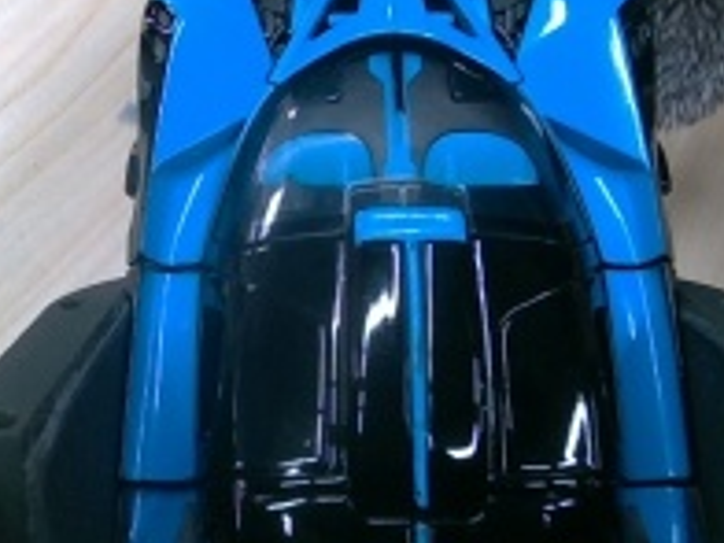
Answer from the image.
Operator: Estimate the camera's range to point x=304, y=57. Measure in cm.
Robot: Approximately 9.0cm.
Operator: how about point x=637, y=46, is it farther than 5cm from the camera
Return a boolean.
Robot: True
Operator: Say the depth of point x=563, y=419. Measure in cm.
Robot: Approximately 7.8cm.
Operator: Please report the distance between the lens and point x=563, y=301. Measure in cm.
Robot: Approximately 8.0cm.
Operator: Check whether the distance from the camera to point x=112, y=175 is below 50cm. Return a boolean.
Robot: True
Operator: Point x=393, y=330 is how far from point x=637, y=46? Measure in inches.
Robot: Approximately 1.8in.
